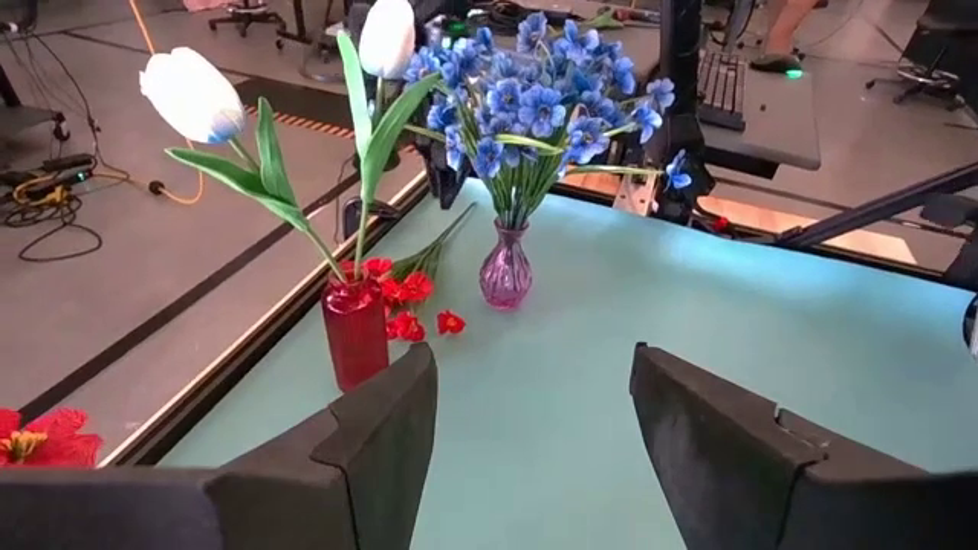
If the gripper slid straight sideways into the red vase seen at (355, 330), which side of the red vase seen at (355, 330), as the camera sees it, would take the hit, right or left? right
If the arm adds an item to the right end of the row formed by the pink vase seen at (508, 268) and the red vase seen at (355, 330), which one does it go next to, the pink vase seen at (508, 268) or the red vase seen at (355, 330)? the pink vase
